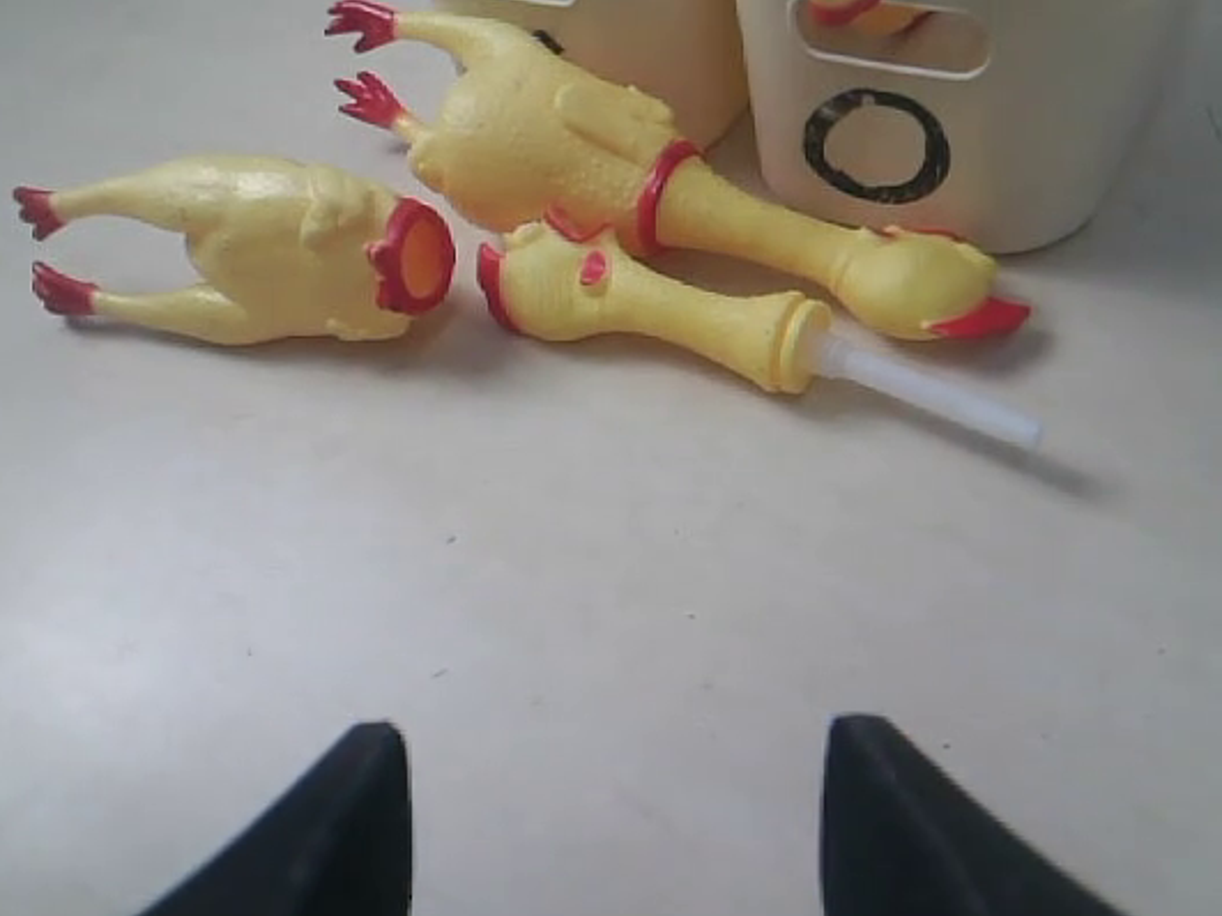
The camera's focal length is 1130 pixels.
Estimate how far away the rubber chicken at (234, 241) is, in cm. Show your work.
Actual size ≈ 8.5 cm
Edge pixels: (234, 157), (234, 344)
Size in pixels = 344 - 157 = 187 px
Depth = focal length × actual size / size in pixels = 1130 × 8.5 / 187 = 51.4 cm
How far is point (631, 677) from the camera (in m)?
0.403
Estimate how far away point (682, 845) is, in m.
0.363
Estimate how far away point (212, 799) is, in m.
0.401
